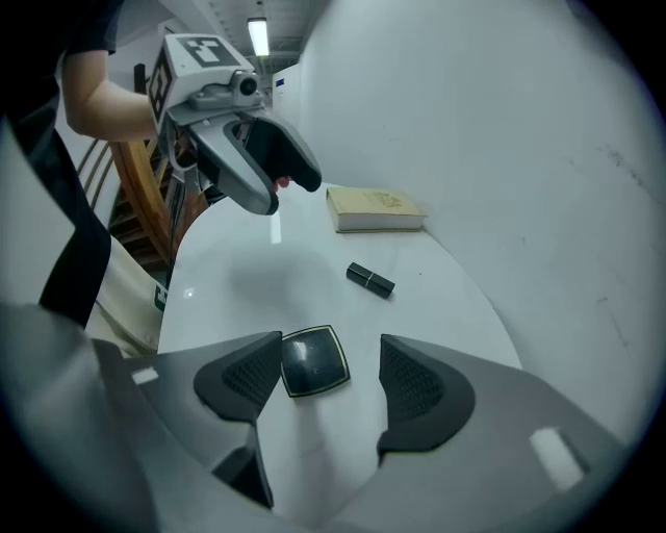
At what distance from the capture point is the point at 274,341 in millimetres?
82

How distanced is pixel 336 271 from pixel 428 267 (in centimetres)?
18.0

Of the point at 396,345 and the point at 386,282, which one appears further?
the point at 386,282

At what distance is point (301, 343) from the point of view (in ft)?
0.514

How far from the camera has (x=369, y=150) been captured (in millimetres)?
527

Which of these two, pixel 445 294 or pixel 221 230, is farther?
pixel 221 230

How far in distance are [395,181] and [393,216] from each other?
197 millimetres

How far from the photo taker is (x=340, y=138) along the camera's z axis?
29.48 inches

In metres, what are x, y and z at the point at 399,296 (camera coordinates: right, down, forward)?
(0.101, 0.055, 0.230)

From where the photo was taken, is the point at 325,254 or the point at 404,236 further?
the point at 404,236

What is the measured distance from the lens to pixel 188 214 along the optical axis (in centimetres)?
118.2

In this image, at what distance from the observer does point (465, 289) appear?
0.243 meters

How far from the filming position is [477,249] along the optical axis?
0.244 metres

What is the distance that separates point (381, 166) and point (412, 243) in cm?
32.9

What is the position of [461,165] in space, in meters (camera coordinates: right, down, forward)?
(0.258, -0.192, 0.236)

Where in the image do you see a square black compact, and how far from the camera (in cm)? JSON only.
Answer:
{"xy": [309, 362], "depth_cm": 14.3}

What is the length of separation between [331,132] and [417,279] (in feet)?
3.464

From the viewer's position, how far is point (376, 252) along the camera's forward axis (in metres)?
0.297
